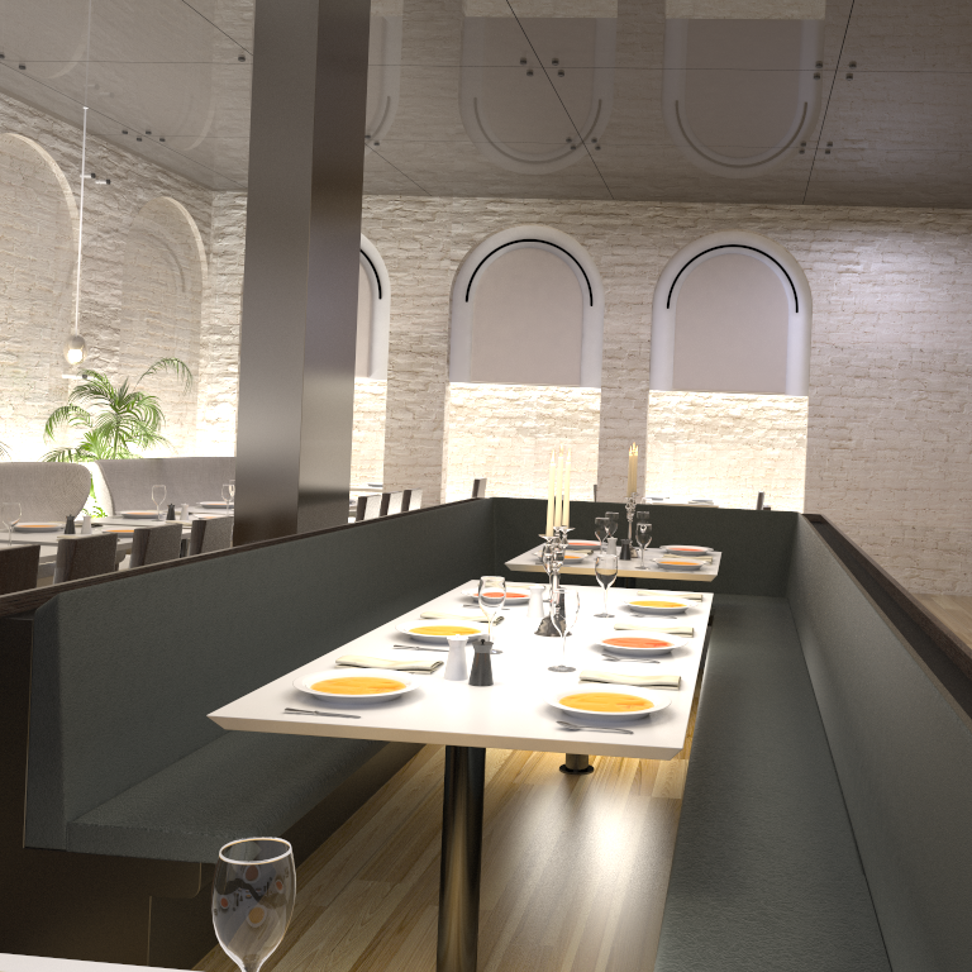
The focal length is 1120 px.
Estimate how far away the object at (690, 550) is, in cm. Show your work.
Endpoints: (661, 550), (713, 552)
True size ~ 31.2 cm
Size in the image = sqrt((713 - 661)**2 + (552 - 550)**2) = 52 px
Depth = focal length * true size / size in the image = 1120 * 31.2 / 52 = 672.0 cm
